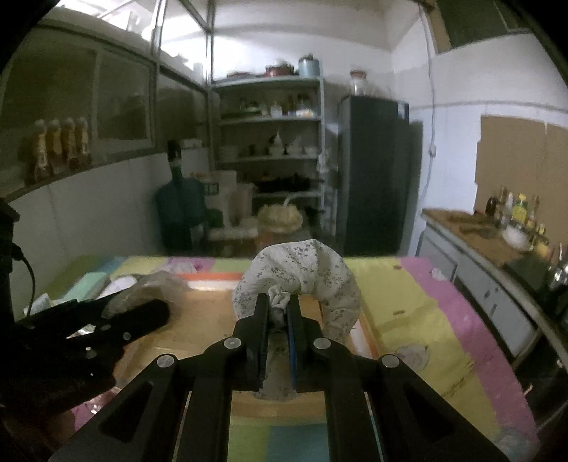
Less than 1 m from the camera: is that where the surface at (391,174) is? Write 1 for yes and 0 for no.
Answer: 0
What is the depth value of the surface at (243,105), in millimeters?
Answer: Approximately 1863 mm.
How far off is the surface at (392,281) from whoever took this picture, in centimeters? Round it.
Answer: The surface at (392,281) sits about 35 cm away.
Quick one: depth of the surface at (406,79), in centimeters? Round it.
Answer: About 147 cm.
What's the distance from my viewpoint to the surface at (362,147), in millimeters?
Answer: Approximately 1571 mm.
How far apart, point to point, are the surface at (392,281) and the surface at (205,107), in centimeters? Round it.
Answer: The distance is about 223 cm.
